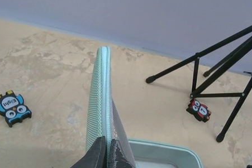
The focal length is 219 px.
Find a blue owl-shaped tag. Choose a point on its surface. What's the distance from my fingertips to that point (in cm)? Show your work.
Where the fingertips would meet: at (108, 143), depth ≈ 14.8 cm
Blue owl-shaped tag: at (12, 107), depth ≈ 43.4 cm
Ahead = object depth - fingertip depth = 43.4 - 14.8 = 28.6 cm
Right of the fingertips ≈ -20.8 cm
Down from the fingertips ≈ -2.4 cm
Total distance = √(ahead² + right² + down²) = √(28.6² + (-20.8)² + (-2.4)²) = 35.4 cm
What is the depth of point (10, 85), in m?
0.476
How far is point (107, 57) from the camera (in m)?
0.181
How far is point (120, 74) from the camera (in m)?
0.619
